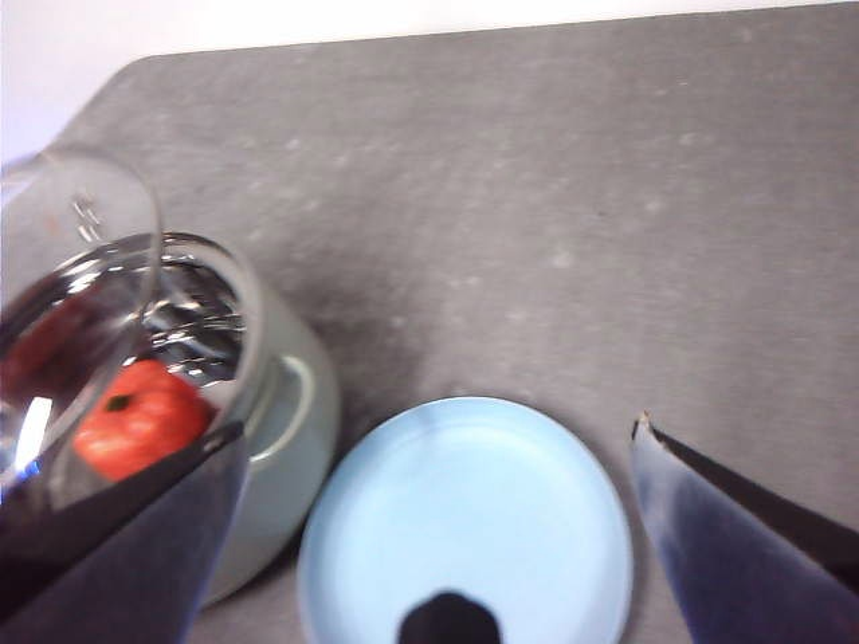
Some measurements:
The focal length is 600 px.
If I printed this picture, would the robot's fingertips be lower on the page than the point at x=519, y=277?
Yes.

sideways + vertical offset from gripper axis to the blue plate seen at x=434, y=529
0.3 cm to the left and 19.3 cm down.

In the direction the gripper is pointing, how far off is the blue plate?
19.8 cm.

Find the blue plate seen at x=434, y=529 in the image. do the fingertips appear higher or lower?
Higher.

